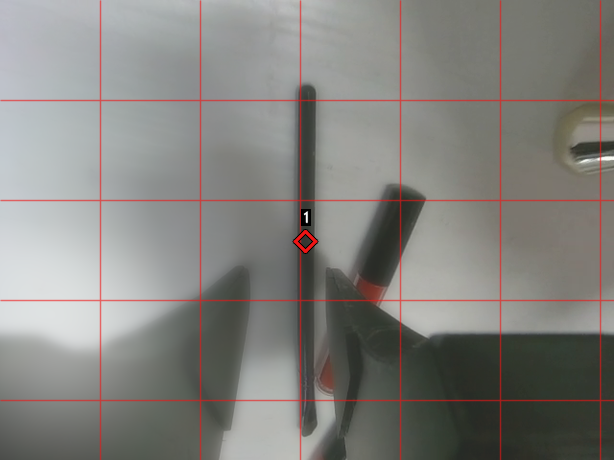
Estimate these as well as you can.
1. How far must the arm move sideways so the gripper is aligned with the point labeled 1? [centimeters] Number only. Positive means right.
+0.7
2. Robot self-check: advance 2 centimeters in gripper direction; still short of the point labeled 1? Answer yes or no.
No
